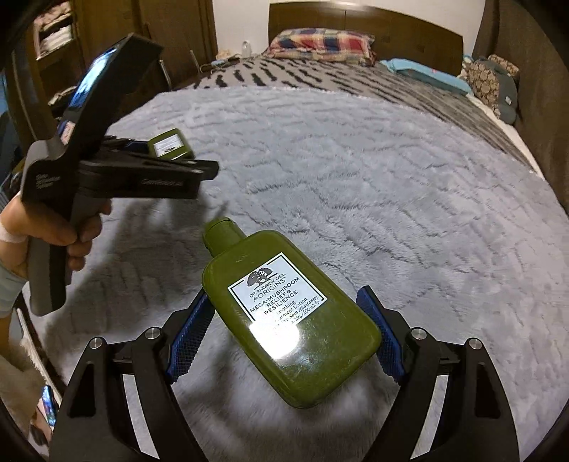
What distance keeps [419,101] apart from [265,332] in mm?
782

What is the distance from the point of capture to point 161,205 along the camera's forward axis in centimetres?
22.5

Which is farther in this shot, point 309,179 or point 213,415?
point 309,179

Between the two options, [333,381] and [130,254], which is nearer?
[333,381]

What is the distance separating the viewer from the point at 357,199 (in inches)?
8.41

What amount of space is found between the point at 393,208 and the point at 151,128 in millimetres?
492

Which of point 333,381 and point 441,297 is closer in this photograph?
point 333,381

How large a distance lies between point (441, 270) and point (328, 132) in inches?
10.08

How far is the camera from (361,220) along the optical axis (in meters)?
0.195

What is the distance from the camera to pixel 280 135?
31.3cm

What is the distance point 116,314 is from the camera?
0.473 ft

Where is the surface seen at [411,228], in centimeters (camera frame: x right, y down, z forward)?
(12.3, -0.5, 18.6)

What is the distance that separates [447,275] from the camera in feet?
0.493

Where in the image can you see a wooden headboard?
[362,21]

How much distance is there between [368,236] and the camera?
18.4 centimetres

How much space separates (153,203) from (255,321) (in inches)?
8.72

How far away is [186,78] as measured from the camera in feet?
3.801

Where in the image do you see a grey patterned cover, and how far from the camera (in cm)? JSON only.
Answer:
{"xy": [355, 82], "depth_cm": 60.7}

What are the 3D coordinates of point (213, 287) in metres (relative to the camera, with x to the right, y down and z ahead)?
(-0.030, 0.023, 0.089)
